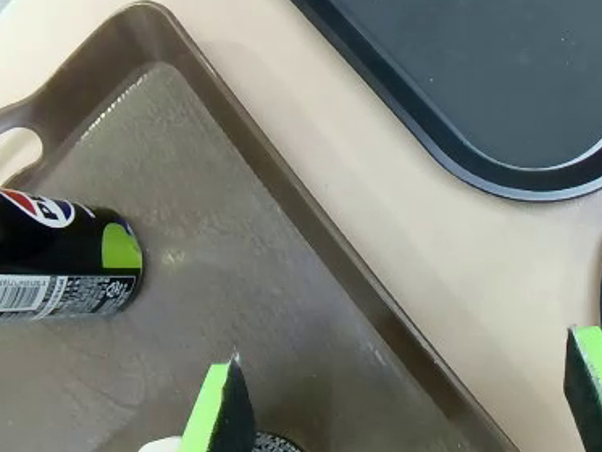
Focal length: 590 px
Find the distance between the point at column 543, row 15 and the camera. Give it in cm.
I'd say 23.1 centimeters.
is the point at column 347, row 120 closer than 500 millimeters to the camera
Yep
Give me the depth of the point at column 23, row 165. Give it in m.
It's roughly 0.305 meters from the lens.
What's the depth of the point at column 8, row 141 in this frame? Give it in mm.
Close to 309 millimeters.
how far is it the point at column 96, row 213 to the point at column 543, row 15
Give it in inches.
Best guess: 8.6 inches.
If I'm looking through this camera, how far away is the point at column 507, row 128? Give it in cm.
Its depth is about 23.4 centimeters.
